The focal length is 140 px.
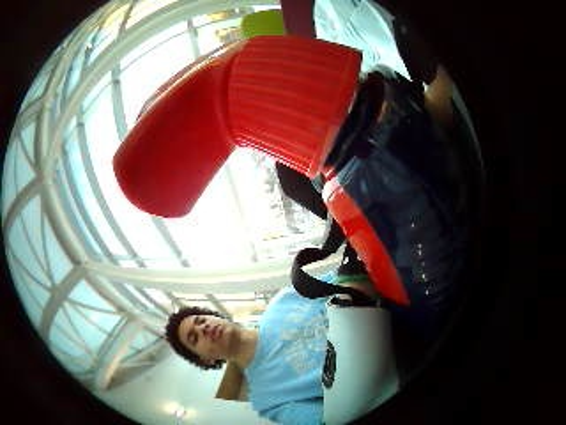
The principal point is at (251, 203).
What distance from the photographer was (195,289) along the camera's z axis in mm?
1428

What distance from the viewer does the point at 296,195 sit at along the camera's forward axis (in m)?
0.729

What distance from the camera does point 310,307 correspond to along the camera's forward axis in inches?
12.66

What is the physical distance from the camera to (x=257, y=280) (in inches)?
49.21

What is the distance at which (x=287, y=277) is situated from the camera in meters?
1.207

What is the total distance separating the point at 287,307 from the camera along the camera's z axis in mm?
367

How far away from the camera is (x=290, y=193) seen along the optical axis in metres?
0.744

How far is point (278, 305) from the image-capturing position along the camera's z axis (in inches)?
15.63

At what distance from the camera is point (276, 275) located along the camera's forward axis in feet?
4.011
